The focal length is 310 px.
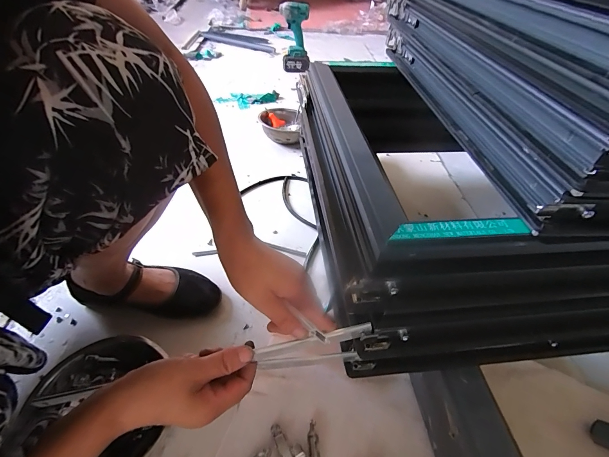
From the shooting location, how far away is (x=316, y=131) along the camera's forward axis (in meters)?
0.522

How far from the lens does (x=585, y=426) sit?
17.38 inches

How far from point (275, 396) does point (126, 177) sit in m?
0.362

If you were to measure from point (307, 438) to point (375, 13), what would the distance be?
265.2cm

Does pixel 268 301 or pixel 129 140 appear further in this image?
pixel 268 301

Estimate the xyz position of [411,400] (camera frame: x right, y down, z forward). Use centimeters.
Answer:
(15.7, 25.3, 45.6)

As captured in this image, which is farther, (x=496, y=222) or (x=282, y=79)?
(x=282, y=79)

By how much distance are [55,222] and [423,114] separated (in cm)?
70.0

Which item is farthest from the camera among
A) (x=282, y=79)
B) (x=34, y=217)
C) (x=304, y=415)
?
(x=282, y=79)

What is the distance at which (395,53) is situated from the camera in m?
0.676

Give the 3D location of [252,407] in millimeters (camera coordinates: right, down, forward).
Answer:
(-73, 249, 434)

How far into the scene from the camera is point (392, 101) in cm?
69.4

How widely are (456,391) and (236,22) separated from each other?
2.373m

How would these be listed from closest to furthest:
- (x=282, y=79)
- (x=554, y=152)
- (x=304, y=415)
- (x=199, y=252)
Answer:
(x=554, y=152)
(x=304, y=415)
(x=199, y=252)
(x=282, y=79)

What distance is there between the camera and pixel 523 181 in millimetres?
333

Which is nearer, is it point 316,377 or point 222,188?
point 222,188

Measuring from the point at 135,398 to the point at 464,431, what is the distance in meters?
0.343

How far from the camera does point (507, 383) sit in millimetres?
485

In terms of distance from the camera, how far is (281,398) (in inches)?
17.43

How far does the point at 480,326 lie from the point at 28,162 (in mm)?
424

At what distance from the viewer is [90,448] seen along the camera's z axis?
24.6cm

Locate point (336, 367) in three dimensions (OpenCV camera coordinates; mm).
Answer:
(51, 217, 483)

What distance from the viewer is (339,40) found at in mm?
1966
